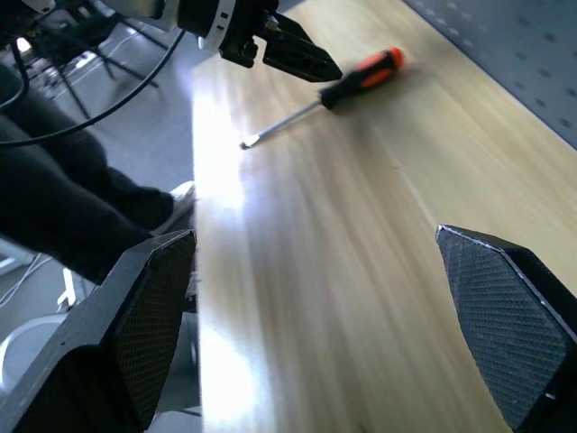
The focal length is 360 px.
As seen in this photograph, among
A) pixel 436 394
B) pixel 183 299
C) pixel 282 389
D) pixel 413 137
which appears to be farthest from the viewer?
pixel 413 137

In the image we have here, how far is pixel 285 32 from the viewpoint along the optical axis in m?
0.297

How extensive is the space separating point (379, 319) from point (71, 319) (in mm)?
188

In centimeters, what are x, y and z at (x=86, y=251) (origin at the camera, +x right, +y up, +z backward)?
(-47.7, -8.8, -85.7)

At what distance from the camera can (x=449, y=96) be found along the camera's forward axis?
28.7 cm

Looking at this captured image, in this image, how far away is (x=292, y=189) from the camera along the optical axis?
30.5cm

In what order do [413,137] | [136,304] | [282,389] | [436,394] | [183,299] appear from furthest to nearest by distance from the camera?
[413,137]
[282,389]
[436,394]
[183,299]
[136,304]

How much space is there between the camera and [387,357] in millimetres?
204

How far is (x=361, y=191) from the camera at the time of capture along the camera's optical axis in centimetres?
27.3

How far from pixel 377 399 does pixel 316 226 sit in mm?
124

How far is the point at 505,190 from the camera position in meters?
0.226

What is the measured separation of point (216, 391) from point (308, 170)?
0.610 ft

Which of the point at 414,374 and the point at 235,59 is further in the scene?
the point at 235,59

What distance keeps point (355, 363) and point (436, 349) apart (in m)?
0.046

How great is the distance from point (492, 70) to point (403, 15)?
137 millimetres

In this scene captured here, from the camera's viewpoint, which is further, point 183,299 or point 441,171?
point 441,171

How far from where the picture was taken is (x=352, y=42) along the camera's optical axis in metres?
0.389

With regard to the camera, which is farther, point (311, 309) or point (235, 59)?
point (235, 59)

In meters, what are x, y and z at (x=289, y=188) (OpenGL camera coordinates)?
(0.006, 0.023, -0.308)

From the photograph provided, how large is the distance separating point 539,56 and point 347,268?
0.198 meters

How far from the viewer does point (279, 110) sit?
1.235 feet

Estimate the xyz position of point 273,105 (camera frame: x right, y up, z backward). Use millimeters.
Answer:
(-11, 118, -386)

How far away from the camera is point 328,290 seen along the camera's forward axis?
0.791 ft
